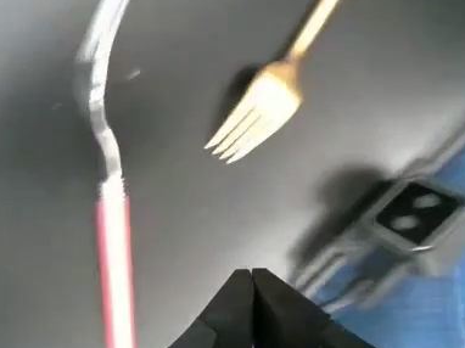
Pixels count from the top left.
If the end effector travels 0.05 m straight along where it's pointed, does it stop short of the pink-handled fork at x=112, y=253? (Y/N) Y.
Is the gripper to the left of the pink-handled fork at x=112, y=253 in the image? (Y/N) N.
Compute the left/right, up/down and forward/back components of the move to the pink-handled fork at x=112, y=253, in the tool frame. Left: 0.060 m, down: 0.029 m, forward: 0.081 m.
